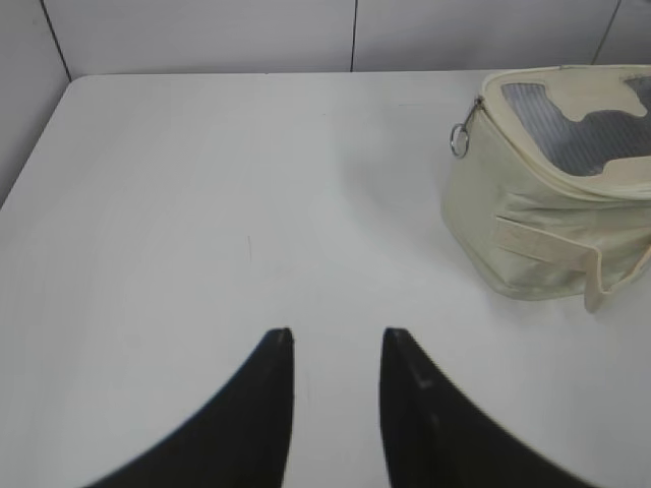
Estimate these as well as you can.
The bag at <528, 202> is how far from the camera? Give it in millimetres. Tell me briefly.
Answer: The bag at <528, 202> sits about 327 mm away.
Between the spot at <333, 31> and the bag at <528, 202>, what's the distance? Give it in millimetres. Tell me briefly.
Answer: Around 381 mm, point to point.
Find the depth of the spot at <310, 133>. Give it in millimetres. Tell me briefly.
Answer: Roughly 542 mm.
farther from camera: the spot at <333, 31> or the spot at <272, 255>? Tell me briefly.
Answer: The spot at <333, 31> is further away.
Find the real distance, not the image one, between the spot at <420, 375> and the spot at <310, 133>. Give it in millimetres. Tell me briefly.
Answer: About 469 mm, straight-line.
